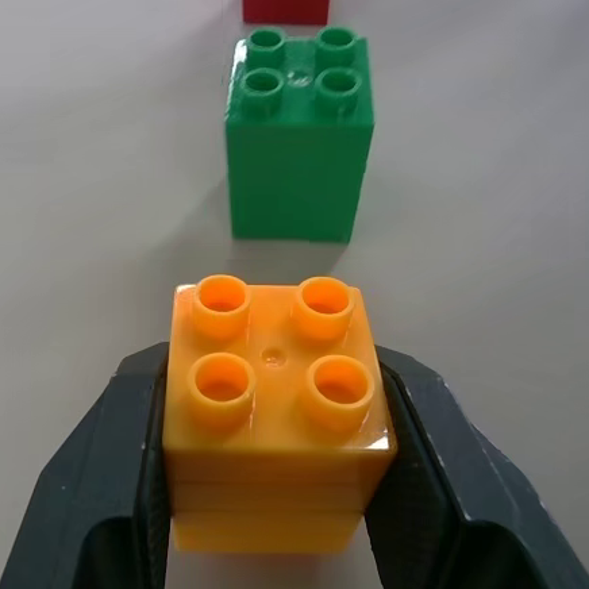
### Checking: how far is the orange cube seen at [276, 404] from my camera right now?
7.4 centimetres.

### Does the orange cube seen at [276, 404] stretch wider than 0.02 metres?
Yes.

